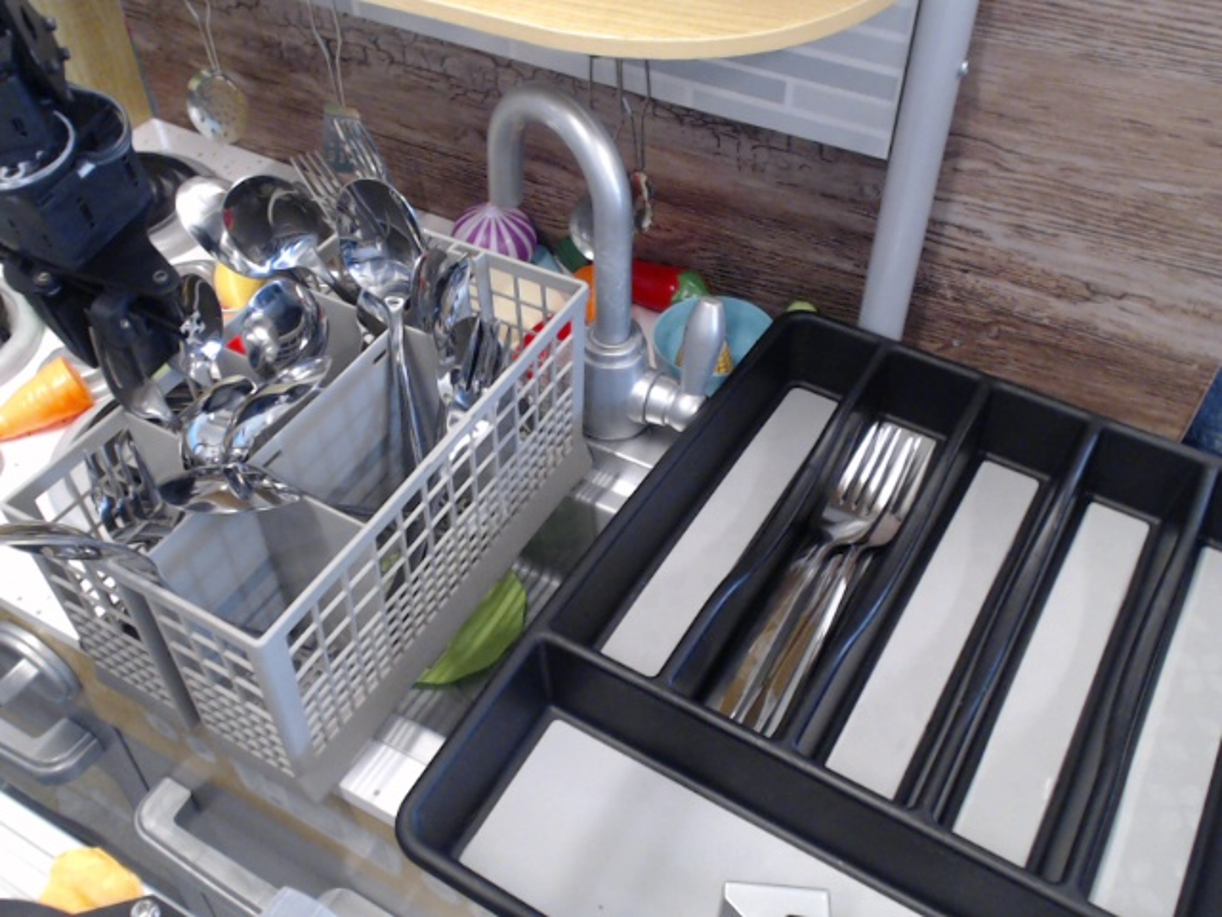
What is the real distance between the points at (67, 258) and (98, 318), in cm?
2.5
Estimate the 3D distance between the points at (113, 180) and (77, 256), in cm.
3.1
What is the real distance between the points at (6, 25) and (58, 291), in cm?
11.0
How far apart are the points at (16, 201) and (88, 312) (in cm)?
4.8
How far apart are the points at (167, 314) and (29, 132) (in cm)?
7.8
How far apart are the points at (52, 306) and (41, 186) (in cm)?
7.3
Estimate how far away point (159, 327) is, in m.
0.44
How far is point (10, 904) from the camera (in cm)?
26.0
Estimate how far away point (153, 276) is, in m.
0.42
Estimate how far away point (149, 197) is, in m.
0.44
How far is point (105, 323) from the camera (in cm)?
43.5
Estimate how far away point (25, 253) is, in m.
0.43
